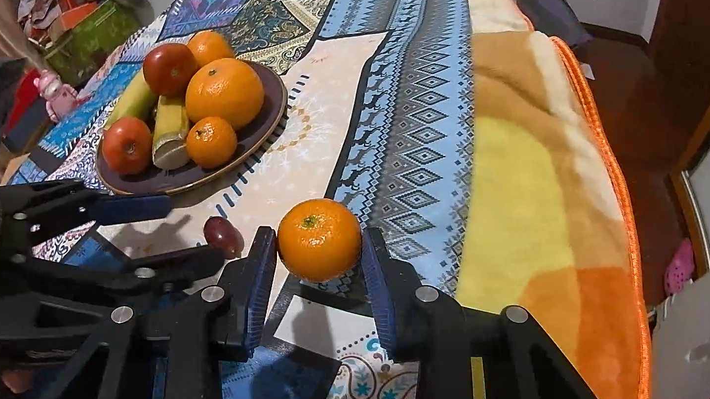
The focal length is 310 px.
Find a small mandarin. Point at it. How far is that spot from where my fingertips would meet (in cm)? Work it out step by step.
Where the fingertips would meet: at (318, 247), depth ≈ 12.9 cm
Small mandarin: at (319, 239), depth ≈ 10.8 cm
Forward = object depth − fingertip depth = 10.8 − 12.9 = -2.1 cm
Right of the fingertips ≈ 0.0 cm
Down from the fingertips ≈ -0.9 cm
Straight-line distance = √(forward² + right² + down²) = √((-2.1)² + 0.0² + (-0.9)²) = 2.3 cm
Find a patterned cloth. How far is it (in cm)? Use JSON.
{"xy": [404, 113], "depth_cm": 19.5}
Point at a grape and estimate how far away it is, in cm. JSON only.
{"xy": [222, 232], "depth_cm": 17.0}
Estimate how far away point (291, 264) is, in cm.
11.1
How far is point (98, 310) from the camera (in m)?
0.074
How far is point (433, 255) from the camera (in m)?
0.144
